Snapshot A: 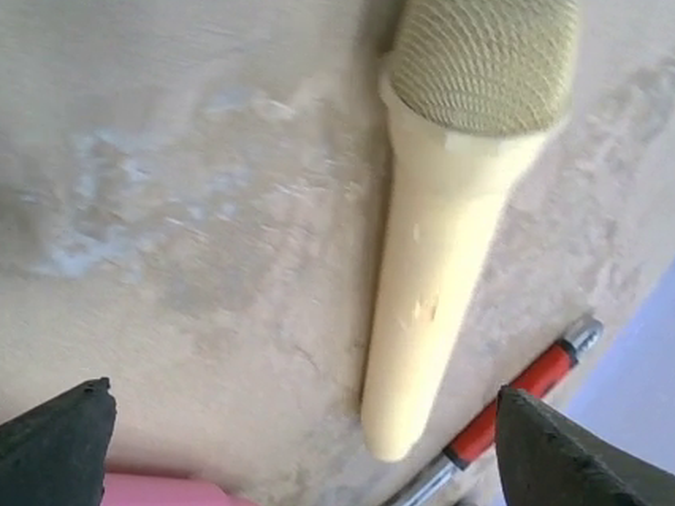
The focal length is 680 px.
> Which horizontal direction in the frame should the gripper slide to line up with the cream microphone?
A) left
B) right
B)
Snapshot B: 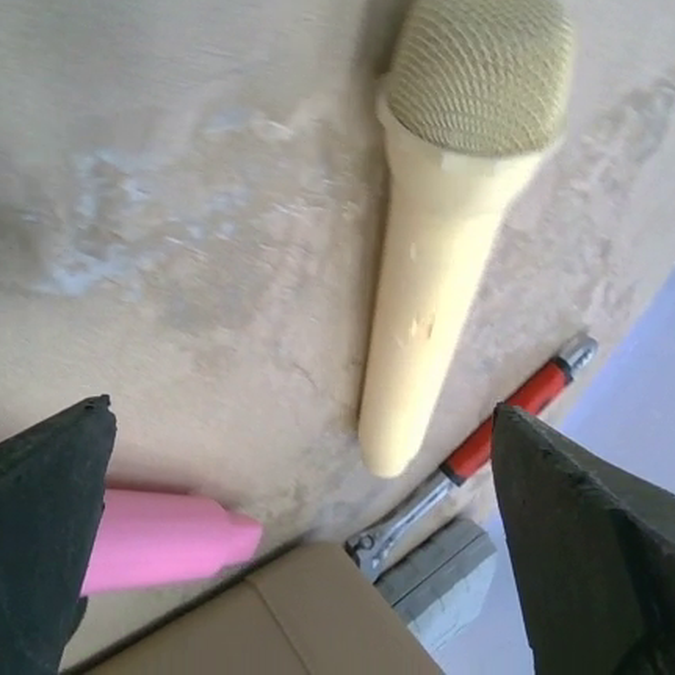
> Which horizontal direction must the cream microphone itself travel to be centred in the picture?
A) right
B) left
B)
